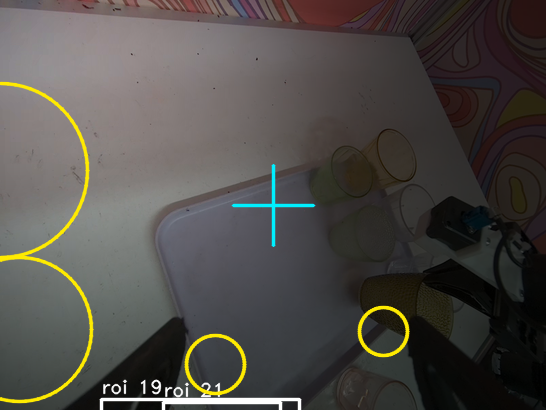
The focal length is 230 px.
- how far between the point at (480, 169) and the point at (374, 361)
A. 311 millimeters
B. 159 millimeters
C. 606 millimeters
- C. 606 millimeters
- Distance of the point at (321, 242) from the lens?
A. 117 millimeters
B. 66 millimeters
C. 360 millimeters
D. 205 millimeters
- C. 360 millimeters
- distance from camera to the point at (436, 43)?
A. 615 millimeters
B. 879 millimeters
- A. 615 millimeters
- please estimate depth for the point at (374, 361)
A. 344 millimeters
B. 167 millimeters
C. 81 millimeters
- A. 344 millimeters
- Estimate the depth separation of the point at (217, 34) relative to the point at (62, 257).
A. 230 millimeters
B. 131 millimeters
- B. 131 millimeters
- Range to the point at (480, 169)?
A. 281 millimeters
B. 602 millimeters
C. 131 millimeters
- B. 602 millimeters
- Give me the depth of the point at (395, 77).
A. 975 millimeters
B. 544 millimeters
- B. 544 millimeters
